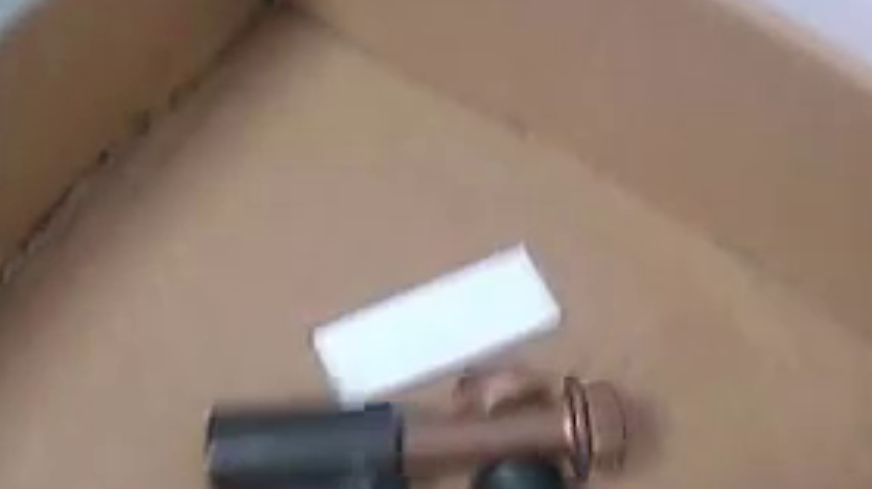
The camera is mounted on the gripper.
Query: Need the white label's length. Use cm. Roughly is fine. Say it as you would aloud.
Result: five centimetres
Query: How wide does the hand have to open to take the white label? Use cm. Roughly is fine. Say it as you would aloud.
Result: two centimetres
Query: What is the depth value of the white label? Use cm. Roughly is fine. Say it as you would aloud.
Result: twenty-nine centimetres
